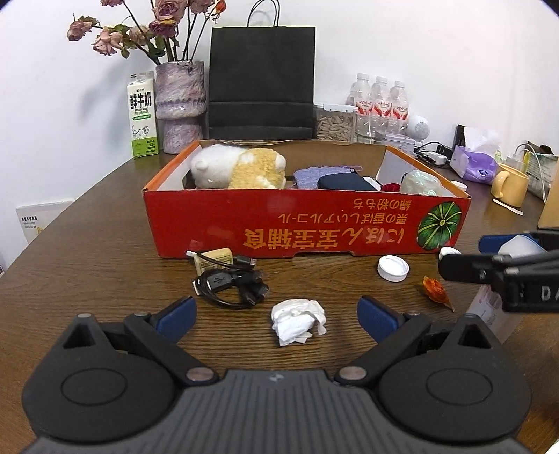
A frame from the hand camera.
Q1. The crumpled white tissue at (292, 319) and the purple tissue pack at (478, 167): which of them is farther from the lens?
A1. purple tissue pack

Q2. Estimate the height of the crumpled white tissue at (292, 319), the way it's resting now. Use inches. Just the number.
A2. 1.0

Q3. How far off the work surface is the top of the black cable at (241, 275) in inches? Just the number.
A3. 0.7

